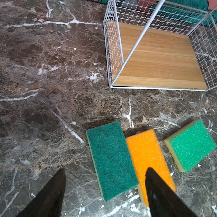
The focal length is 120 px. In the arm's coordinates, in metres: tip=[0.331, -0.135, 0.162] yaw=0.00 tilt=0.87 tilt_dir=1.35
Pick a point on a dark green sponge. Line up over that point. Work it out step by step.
Dark green sponge: at (110, 159)
Spot straight below the gripper: (83, 164)
Error right in the image ~ 0.047 m
Error up in the image ~ 0.007 m
Image right, in the arm's axes = (cos(yaw), sin(yaw)) = (cos(0.00), sin(0.00)) = (1.000, 0.000)
Image up, in the arm's axes = (-sin(yaw), cos(yaw)) = (0.000, 1.000)
Move = error right * image right + error up * image up = 0.047 * (1.000, 0.000) + 0.007 * (0.000, 1.000) = (0.047, 0.007) m
New position = tip + move = (0.331, -0.135) + (0.047, 0.007) = (0.378, -0.128) m
Length of the move = sqrt(0.047**2 + 0.007**2) = 0.048 m
Lined up before moving (within 0.02 m)? 0.048 >= 0.02, so no
